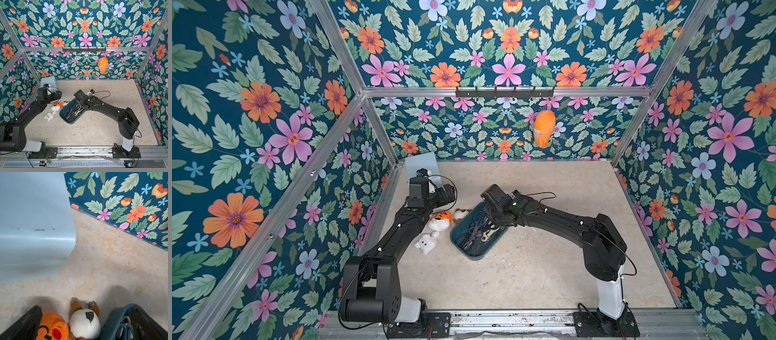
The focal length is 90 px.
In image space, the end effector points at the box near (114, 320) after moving down.
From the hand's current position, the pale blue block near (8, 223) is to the left.
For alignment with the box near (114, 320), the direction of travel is right.
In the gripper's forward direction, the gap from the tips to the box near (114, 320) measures 0.069 meters.
